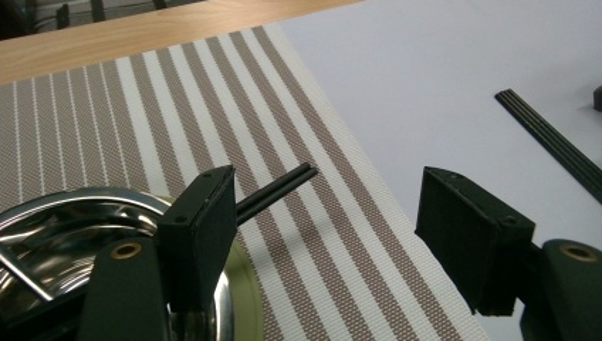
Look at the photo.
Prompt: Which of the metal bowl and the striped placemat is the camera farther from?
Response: The striped placemat is the farther one.

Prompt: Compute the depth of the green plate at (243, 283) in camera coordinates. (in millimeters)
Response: The depth is 176 mm.

